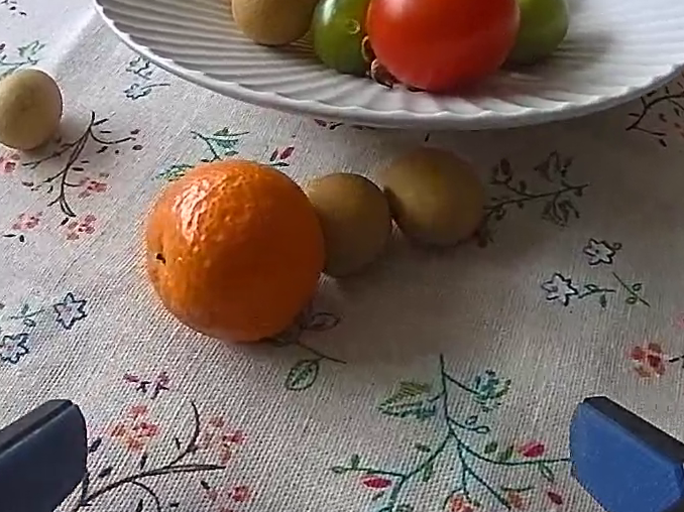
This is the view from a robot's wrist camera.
If the image is given a quarter turn clockwise, would the orange at (230, 239) end up below or above the red tomato at (443, 20)? -> above
If you flipped this picture across its vertical axis, on which side of the orange at (230, 239) would the tan round fruit at (353, 212) be: right or left? -> left
